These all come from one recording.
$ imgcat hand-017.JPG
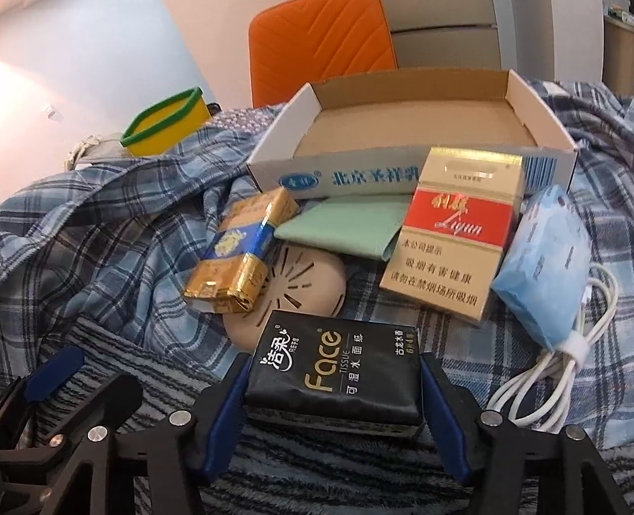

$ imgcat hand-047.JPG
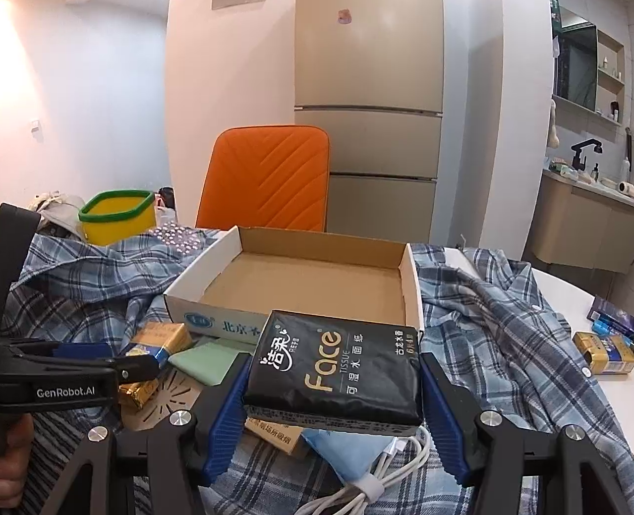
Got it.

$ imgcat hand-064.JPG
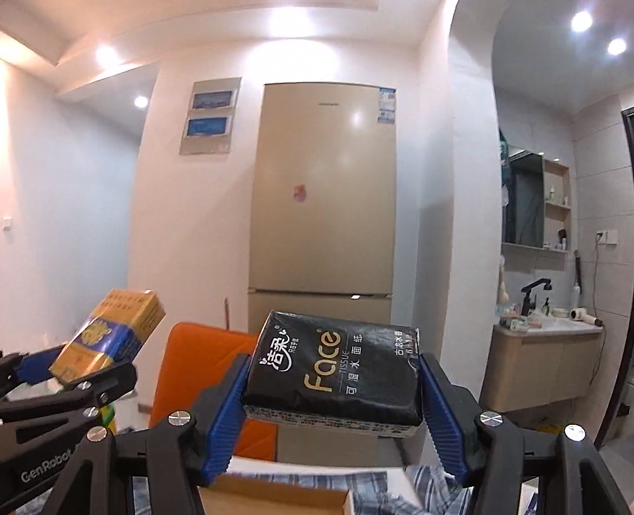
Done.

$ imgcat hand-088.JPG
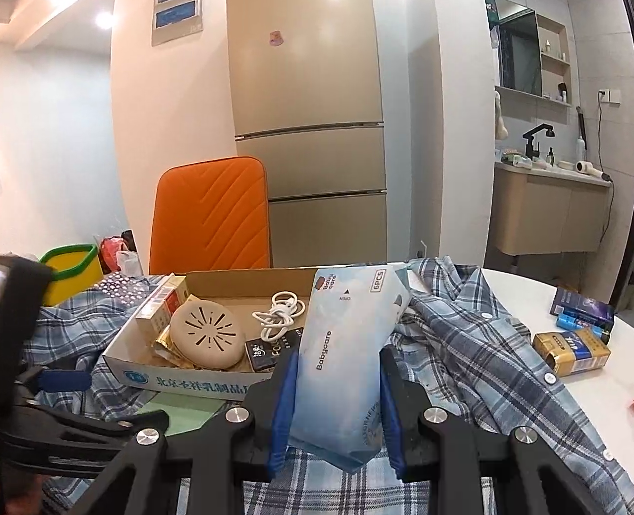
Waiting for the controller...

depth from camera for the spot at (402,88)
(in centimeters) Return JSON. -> {"value_cm": 135.9}
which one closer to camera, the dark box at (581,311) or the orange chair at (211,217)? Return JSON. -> {"value": "dark box"}
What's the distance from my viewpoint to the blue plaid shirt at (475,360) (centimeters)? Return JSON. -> {"value_cm": 22.0}
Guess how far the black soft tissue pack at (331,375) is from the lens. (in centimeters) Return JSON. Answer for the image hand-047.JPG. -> {"value_cm": 9.9}
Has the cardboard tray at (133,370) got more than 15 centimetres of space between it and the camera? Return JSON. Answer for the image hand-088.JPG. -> {"value": true}
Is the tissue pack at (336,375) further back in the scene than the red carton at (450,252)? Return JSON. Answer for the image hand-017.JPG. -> {"value": false}
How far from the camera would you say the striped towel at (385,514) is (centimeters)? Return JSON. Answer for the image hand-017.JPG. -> {"value_cm": 7.9}
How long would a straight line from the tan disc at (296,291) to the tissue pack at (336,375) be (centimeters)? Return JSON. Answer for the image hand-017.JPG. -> {"value_cm": 7.3}
